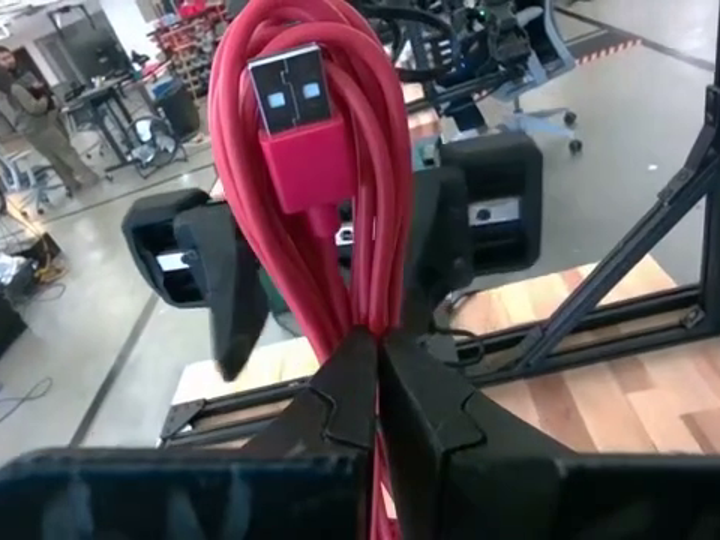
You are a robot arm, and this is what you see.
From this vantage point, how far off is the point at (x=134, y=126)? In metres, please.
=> 5.175 m
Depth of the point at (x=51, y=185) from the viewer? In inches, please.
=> 199.1 in
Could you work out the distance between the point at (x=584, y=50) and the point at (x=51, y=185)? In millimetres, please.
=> 5364 mm
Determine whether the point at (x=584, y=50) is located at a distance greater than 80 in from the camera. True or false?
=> true
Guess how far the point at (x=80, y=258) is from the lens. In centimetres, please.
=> 410.9 cm
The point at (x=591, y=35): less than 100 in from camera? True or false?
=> false
